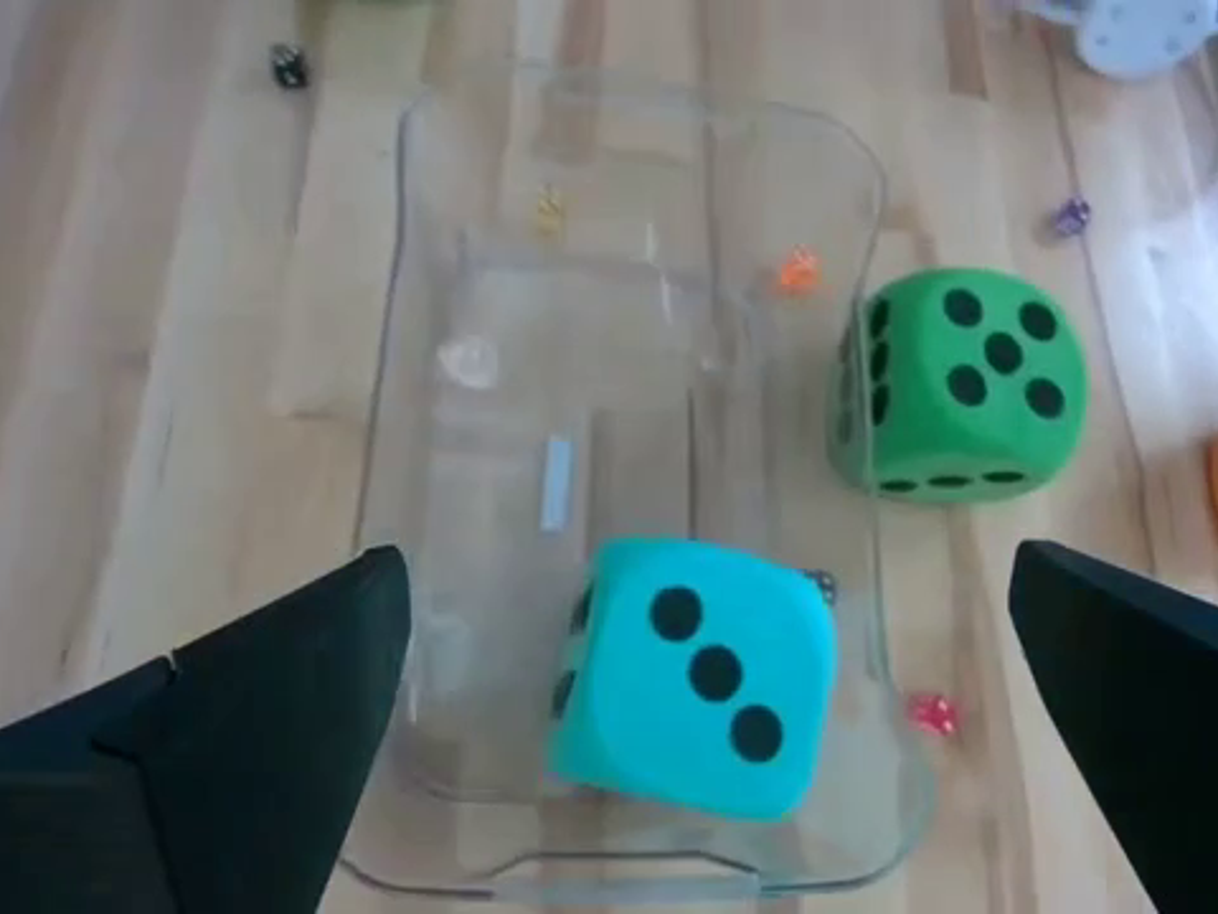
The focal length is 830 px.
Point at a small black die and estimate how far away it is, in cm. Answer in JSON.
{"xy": [290, 67], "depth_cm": 36.9}
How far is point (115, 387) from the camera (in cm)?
32.2
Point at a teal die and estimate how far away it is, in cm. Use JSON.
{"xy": [696, 684], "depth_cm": 25.0}
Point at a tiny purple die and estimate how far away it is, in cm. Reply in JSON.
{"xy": [1074, 211], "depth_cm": 44.0}
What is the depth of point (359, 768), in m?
0.093
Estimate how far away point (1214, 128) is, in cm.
49.5
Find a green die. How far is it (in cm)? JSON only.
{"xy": [960, 377], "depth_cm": 30.9}
